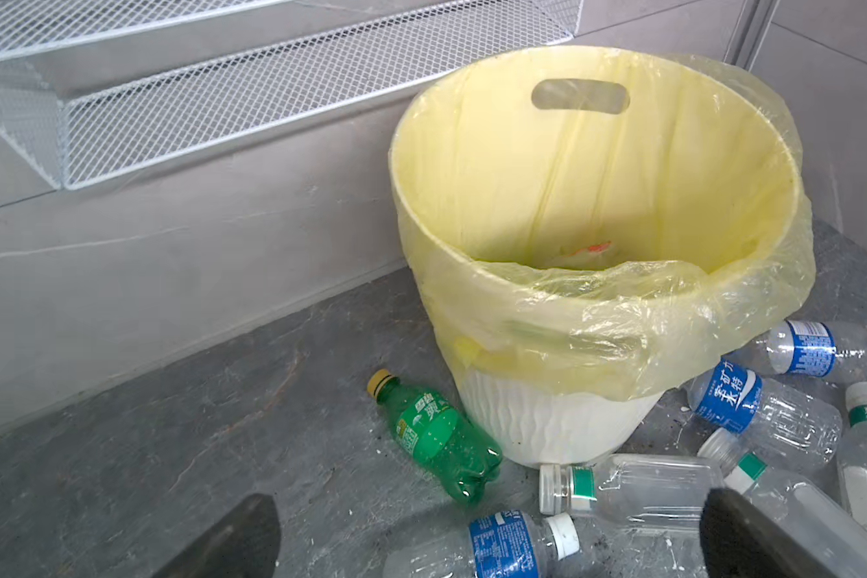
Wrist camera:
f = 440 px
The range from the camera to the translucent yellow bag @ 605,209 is 47.0 cm.
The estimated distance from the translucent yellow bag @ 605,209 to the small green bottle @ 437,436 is 27.9 cm.
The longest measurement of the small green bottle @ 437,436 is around 16.3 cm.
